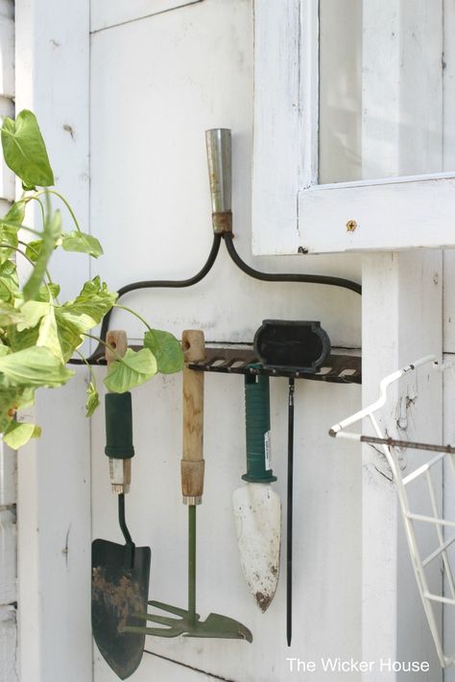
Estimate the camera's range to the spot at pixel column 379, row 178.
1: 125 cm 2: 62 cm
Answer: 1
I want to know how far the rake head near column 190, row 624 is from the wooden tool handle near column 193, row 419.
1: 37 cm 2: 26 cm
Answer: 2
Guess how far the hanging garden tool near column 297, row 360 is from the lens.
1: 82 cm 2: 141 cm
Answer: 2
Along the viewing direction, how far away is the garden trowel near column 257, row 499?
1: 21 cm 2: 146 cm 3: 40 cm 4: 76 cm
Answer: 2
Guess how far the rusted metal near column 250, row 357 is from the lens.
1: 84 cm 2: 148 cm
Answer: 2
